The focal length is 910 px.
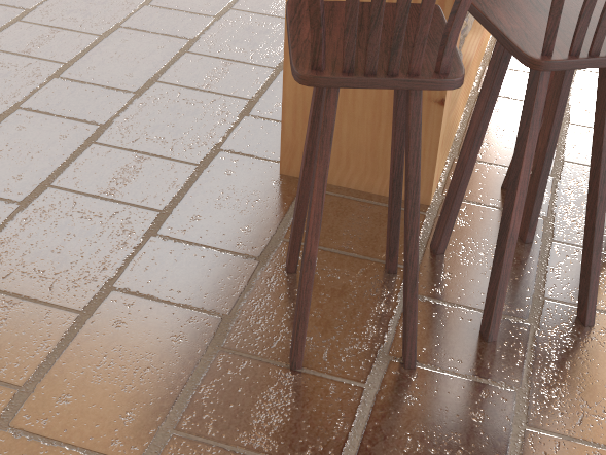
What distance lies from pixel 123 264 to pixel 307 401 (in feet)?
2.49

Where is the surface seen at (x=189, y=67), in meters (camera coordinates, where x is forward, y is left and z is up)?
(3.81, 0.48, 0.67)

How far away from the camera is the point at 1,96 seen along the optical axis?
3.54 meters

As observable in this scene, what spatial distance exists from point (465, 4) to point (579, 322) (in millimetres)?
1161

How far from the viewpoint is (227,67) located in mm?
3828

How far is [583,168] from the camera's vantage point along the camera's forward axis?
10.8 ft

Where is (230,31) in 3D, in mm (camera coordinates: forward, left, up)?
(4122, 328, 893)

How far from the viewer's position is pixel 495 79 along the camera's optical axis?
240 cm

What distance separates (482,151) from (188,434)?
65.3 inches

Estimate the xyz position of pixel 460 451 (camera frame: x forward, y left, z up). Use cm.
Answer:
(223, -38, -54)

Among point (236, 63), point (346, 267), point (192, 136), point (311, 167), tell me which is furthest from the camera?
point (236, 63)

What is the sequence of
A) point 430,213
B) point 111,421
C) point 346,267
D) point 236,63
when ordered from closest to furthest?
point 111,421 → point 346,267 → point 430,213 → point 236,63

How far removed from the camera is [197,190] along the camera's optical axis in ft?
10.1

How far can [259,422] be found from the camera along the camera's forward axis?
2280 mm

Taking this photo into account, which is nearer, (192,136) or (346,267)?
(346,267)

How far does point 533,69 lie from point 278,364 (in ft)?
3.31

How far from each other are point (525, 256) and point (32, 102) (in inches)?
76.5

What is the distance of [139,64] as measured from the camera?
3.81 meters

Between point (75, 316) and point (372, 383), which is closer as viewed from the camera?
point (372, 383)

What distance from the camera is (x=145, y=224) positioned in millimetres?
2911

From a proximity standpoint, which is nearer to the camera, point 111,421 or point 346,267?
point 111,421

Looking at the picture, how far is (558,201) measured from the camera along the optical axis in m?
3.12

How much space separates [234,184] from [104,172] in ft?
1.47
